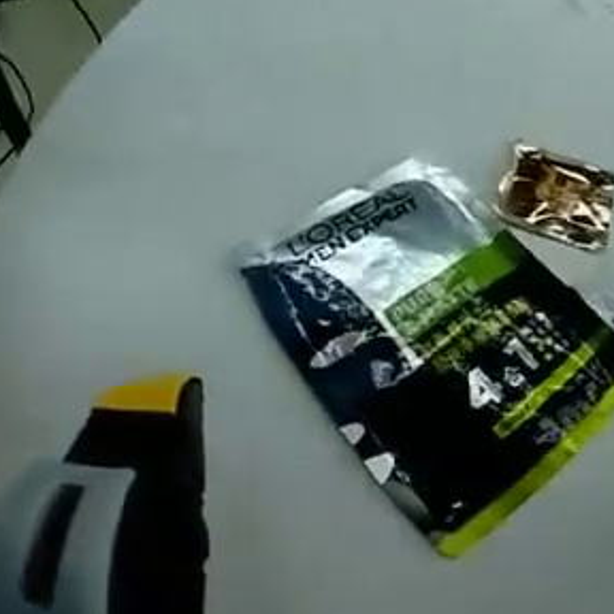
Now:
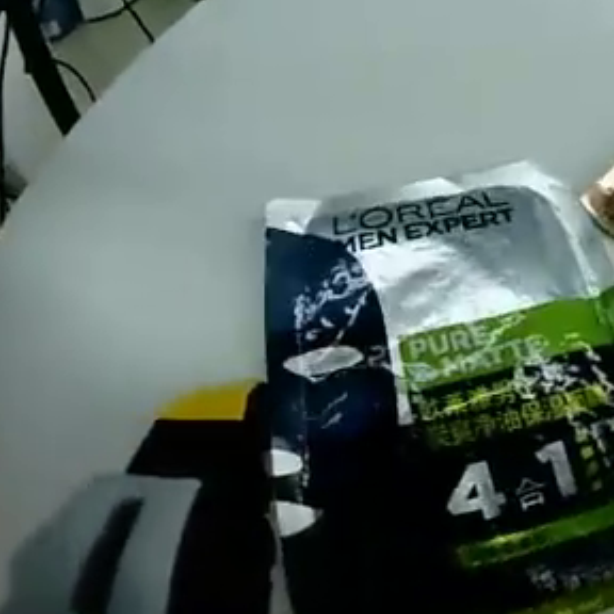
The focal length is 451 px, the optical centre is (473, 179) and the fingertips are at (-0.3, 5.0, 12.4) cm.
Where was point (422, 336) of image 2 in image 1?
[397, 304]
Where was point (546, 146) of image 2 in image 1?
[448, 149]
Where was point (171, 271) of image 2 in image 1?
[155, 265]
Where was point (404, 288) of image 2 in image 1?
[368, 278]
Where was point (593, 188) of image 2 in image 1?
[496, 194]
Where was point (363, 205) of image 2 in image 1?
[305, 226]
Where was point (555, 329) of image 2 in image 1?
[480, 271]
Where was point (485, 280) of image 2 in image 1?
[419, 253]
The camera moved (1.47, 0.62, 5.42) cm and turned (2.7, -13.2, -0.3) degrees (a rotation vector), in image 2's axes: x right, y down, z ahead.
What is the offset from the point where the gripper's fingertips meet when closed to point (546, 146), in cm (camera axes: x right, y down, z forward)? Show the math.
Match in image 1: (448, 149)
Lens distortion: too large to triangulate
Depth by eye ≈ 19.6 cm
Right of the camera = (x − centre x) × depth / focal length = (546 − 473) × 19.6 / 451 = 3.2 cm
Down from the camera = (y − centre y) × depth / focal length = (146 − 179) × 19.6 / 451 = -1.4 cm
Offset = (right, down, depth) − fingertips = (3.2, -1.4, 19.6) − (-0.3, 5.0, 12.4) = (3.5, -6.4, 7.2) cm
Between the fingers? no
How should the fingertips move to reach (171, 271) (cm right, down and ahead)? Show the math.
Match in image 1: (155, 265)
Lens distortion: noticeable, but triangulation still works here
With the camera's turn undone = (155, 265) rotated by (-2.7, 13.2, 0.3) degrees = (288, 274)
Parallax in x = 288 − 171 = 117 px
Pixels from centre = 288 − 473 = -185 px
Depth = (focal length × move right − pixels from centre × move ahead) / parallax = (451 × 1.47 − (-185) × 5.42) / 117 = (662.97 − (-1002.7)) / 117 = 1665.67 / 117 = 14.2 cm
Right of the camera ≈ -11.6 cm
Down from the camera ≈ 3.5 cm
Offset = (right, down, depth) − fingertips = (-11.6, 3.5, 14.2) − (-0.3, 5.0, 12.4) = (-11.3, -1.5, 1.8) cm
Between the fingers? no
